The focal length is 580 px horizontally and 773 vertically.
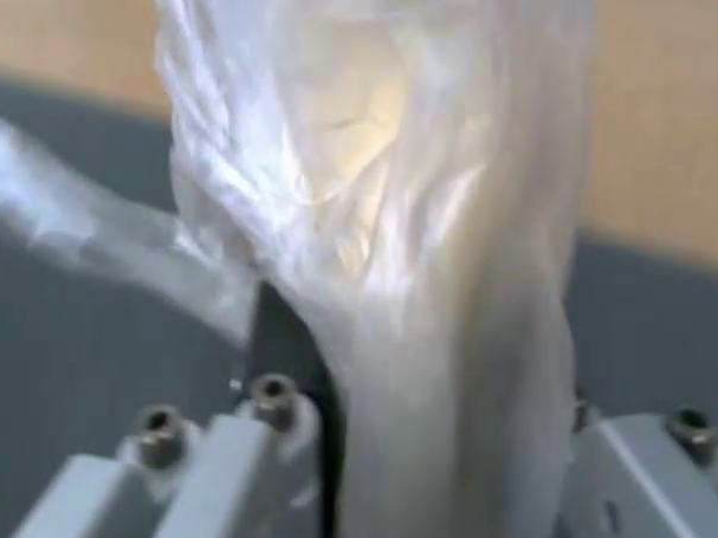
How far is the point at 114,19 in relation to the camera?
0.268 metres

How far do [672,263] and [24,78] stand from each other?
26.5 cm

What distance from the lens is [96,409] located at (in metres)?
0.169

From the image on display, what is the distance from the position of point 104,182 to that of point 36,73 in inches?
2.69

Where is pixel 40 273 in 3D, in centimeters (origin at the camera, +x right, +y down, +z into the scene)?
(-10.6, 0.1, 18.8)

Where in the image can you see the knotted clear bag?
(380, 143)

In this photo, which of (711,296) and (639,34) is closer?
(711,296)

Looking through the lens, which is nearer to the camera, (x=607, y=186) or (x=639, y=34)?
(x=607, y=186)

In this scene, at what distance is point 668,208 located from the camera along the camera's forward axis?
0.735 feet

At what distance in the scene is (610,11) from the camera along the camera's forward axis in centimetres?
28.8

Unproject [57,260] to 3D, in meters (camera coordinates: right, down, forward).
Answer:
(-0.099, -0.002, 0.186)

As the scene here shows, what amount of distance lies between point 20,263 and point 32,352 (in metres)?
0.028

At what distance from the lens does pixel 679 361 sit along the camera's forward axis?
18.9 centimetres

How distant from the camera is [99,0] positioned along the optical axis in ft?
0.903

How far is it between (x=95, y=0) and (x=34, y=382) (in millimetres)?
164

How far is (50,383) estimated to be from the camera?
6.78 inches

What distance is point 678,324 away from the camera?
19.7 centimetres

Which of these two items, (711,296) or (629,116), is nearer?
(711,296)
